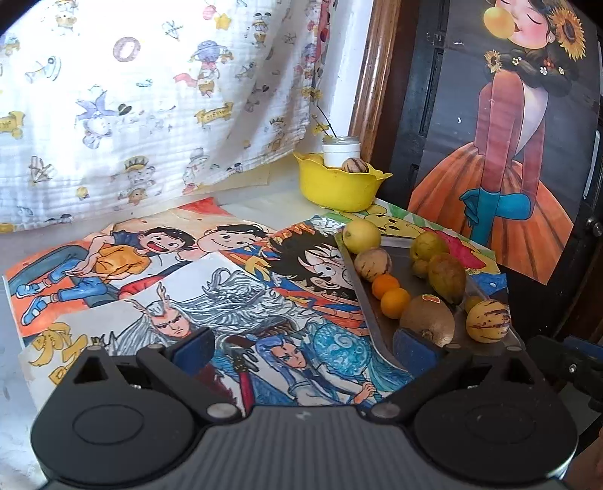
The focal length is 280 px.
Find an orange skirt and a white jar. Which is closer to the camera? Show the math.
Orange skirt: at (530, 245), depth ≈ 70.0 cm
White jar: at (342, 148), depth ≈ 52.5 cm
Depths: 52.5 < 70.0
Closer to the camera: white jar
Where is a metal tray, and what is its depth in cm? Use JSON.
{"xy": [419, 286], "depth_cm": 36.2}
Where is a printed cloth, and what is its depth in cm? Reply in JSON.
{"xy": [128, 103], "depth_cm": 23.6}
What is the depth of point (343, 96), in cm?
65.3
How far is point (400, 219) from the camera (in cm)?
62.8
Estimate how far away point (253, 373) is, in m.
0.187
